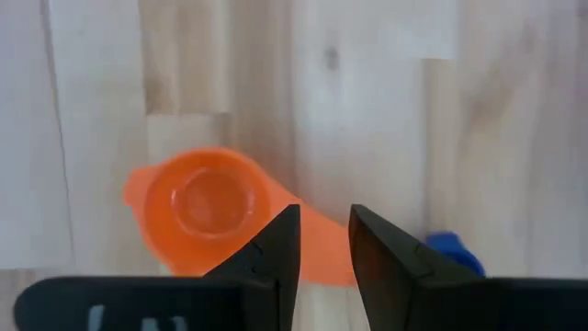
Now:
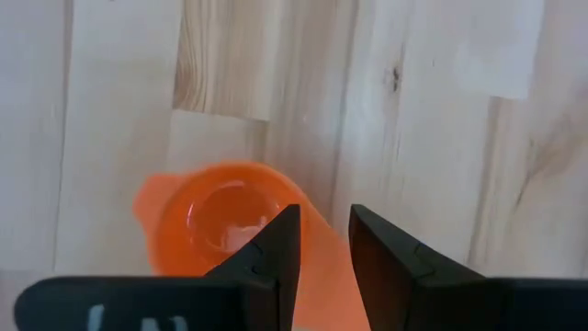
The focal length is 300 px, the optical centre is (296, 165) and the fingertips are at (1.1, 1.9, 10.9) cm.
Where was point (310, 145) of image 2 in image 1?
[268, 128]
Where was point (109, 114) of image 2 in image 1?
[96, 127]
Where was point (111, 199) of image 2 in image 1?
[108, 195]
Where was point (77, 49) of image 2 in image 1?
[61, 76]
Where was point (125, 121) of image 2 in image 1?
[109, 131]
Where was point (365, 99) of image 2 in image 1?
[310, 80]
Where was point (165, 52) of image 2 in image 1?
[133, 70]
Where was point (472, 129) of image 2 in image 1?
[409, 92]
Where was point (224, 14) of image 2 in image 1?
[176, 28]
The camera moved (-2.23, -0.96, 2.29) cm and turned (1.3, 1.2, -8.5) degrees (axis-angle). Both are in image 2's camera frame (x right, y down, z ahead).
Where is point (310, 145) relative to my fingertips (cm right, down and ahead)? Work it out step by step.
In image 1: (268, 128)
Lens distortion: small
Corrected for the turn = (268, 128) rotated by (-1.3, -1.2, 8.5) degrees = (267, 131)
Disparity in x = 267 - 310 = -43 px
Pixels from centre = 267 - 296 = -29 px
Depth = (focal length * move right - pixels from centre * move ahead) / disparity = (300 * (-2.23) - (-29) * 2.29) / (-43) = (-669 - (-66.41)) / (-43) = -602.59 / (-43) = 14.0 cm
Right of the camera = (x - centre x) * depth / focal length = (310 - 296) * 14.0 / 300 = 0.7 cm
Down from the camera = (y - centre y) * depth / focal length = (145 - 165) * 14.0 / 300 = -0.9 cm
Offset = (right, down, depth) - fingertips = (0.7, -0.9, 14.0) - (1.1, 1.9, 10.9) = (-0.4, -2.8, 3.1) cm
Is that point where the fingertips would close? no
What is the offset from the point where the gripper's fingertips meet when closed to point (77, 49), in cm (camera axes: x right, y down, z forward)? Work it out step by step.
In image 1: (61, 76)
Lens distortion: small
Corrected for the turn = (61, 76) rotated by (-1.3, -1.2, 8.5) degrees = (68, 48)
Disparity in x = 68 - 77 = -9 px, too small to triangulate
Depth ≈ 12.6 cm
Right of the camera = (x - centre x) * depth / focal length = (77 - 296) * 12.6 / 300 = -9.2 cm
Down from the camera = (y - centre y) * depth / focal length = (49 - 165) * 12.6 / 300 = -4.9 cm
Offset = (right, down, depth) - fingertips = (-9.2, -4.9, 12.6) - (1.1, 1.9, 10.9) = (-10.3, -6.8, 1.7) cm
Is that point where the fingertips would close? no
